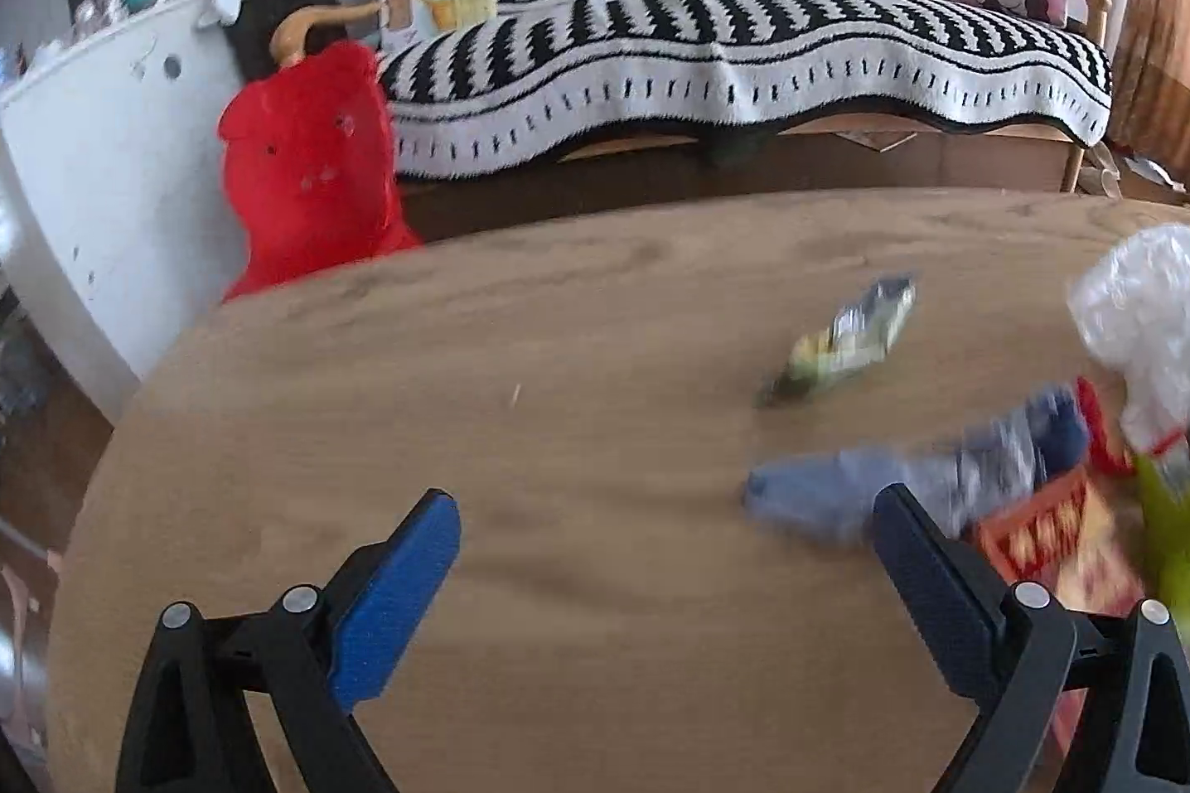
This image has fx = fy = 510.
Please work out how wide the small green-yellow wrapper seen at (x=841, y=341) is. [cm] 2.3cm
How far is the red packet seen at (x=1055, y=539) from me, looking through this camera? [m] 0.113m
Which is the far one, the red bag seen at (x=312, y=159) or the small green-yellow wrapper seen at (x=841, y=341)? the red bag
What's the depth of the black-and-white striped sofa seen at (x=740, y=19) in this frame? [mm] 639mm
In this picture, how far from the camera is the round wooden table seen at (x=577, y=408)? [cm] 19.8cm
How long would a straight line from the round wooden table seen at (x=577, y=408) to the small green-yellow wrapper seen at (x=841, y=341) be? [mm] 108mm
